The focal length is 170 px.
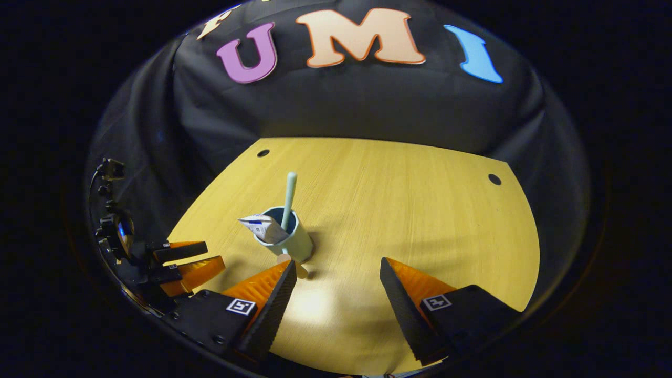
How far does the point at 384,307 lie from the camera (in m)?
0.208

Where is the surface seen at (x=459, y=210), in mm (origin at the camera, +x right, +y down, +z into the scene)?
(287, 44, 315)

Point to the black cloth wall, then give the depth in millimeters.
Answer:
(367, 105), 472 millimeters

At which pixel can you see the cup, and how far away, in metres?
[291,239], 0.230 metres

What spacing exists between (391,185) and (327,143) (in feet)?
1.089

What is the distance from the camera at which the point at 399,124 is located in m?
0.497

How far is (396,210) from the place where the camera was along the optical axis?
1.154 ft

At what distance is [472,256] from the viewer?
22.8cm

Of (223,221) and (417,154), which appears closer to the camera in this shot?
(223,221)

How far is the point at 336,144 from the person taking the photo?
59.9 centimetres

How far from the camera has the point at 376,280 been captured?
249 millimetres

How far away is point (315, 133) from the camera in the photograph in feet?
2.006

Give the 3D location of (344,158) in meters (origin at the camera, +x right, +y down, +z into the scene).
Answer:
(0.027, -0.126, 0.520)

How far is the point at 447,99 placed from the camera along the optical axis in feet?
1.187

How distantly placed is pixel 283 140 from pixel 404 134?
0.502 metres

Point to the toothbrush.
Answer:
(288, 196)

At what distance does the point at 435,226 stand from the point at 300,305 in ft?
1.035

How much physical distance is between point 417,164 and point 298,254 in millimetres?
421

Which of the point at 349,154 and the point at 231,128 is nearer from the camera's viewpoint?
the point at 349,154
